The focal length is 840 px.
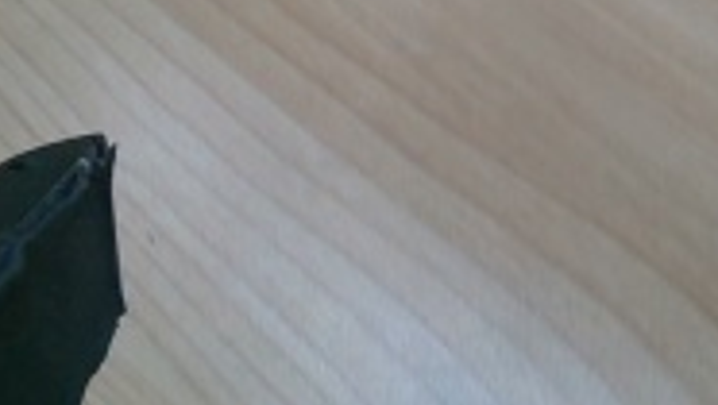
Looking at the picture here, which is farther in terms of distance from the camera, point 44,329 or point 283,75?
point 283,75

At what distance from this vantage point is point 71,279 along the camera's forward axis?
0.273 ft

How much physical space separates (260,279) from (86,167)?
0.088 metres

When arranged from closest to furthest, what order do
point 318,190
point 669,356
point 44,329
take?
point 44,329 < point 669,356 < point 318,190

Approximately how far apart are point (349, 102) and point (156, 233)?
2.06 inches

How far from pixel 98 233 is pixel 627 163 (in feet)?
0.420

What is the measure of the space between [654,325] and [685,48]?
74mm

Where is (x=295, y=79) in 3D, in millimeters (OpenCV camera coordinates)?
(-15, -29, 197)

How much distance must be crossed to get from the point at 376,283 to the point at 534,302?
0.104 feet

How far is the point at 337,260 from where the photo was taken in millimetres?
174

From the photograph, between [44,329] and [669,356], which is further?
[669,356]

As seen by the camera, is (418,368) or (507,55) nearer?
(418,368)

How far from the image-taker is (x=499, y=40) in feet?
0.662

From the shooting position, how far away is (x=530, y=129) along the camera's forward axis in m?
0.188

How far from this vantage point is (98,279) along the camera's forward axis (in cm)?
8.9

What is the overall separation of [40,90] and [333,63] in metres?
0.070

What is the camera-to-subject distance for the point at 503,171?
183 millimetres

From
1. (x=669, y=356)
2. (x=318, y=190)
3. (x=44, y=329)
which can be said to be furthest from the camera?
(x=318, y=190)

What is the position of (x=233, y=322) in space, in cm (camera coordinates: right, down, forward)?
(-2.4, 2.3, 16.8)

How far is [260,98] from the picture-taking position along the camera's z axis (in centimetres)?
19.5

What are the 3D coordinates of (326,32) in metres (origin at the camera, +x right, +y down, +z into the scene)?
(-0.008, -0.042, 0.205)

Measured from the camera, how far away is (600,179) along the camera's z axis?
0.595ft

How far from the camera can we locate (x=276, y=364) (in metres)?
0.163
